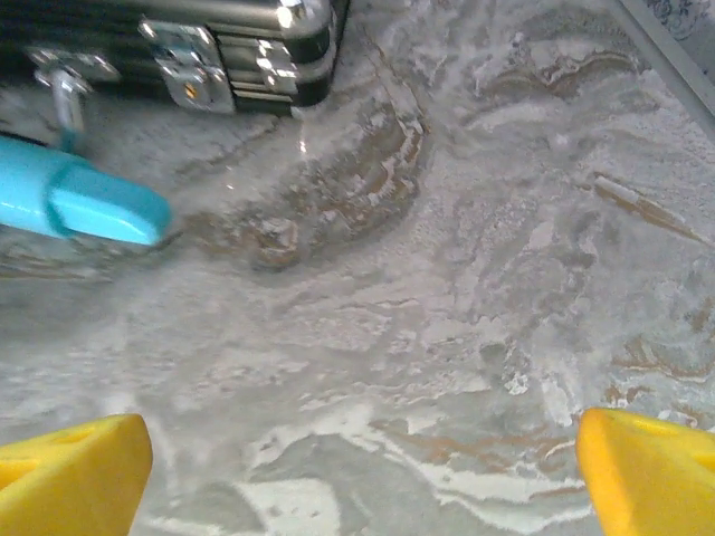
my fingertips and the black case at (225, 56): how far apart?
144 millimetres
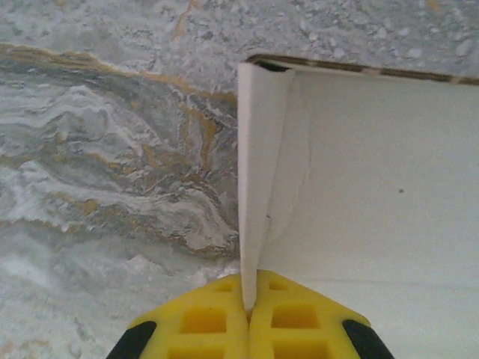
my fingertips and the white thin-cardboard paper box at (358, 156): how far apart?
57 millimetres
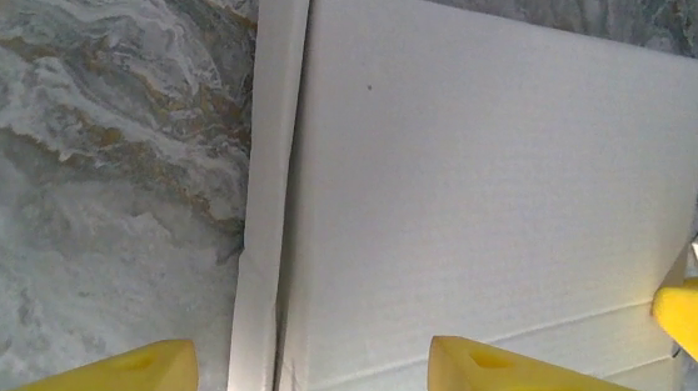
my fingertips and the paper box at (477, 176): how far apart?
81 millimetres
